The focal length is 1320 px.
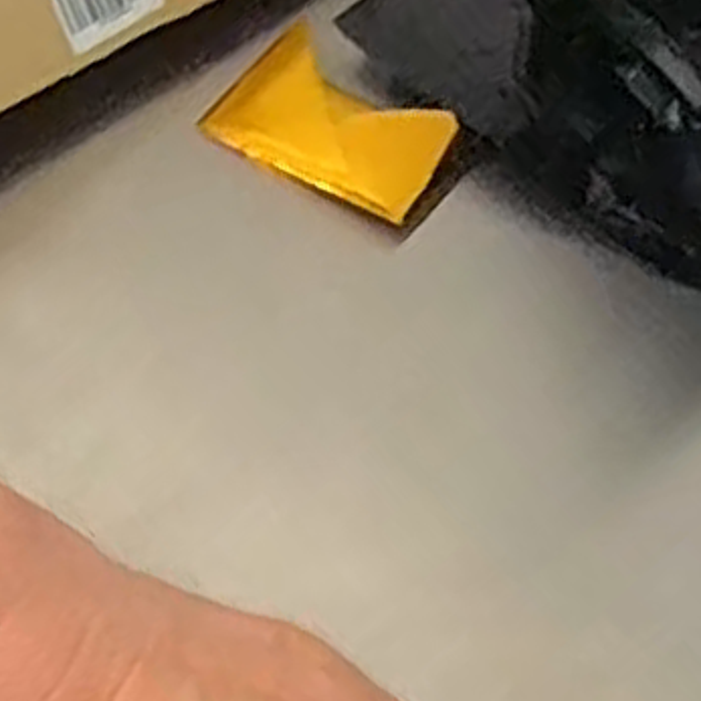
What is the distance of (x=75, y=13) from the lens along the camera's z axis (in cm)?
49.9

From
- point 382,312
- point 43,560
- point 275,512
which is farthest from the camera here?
point 382,312

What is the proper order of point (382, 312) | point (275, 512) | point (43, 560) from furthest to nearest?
point (382, 312), point (275, 512), point (43, 560)

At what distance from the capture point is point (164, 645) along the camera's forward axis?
26.9 cm

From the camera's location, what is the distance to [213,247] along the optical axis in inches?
19.00

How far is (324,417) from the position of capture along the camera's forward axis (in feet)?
1.455

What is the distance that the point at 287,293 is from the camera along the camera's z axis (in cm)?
47.7

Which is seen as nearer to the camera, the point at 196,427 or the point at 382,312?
the point at 196,427

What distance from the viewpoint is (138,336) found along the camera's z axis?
0.444 m

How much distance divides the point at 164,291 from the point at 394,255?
0.302 feet

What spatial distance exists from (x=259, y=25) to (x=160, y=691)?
1.174 feet

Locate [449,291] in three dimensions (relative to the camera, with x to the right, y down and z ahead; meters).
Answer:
(0.036, -0.022, 0.492)

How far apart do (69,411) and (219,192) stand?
0.120 metres

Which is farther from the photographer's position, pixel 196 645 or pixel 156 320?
pixel 156 320

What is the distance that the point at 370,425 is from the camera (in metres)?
0.443

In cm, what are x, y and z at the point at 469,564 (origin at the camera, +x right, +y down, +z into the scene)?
(3.7, 6.7, 41.2)

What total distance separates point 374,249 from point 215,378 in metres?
0.093

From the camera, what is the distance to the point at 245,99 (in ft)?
1.745

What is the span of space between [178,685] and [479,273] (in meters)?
0.271

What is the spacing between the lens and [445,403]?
456mm

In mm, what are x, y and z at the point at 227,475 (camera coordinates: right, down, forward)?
(-39, 40, 421)

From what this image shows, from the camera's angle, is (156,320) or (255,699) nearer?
(255,699)
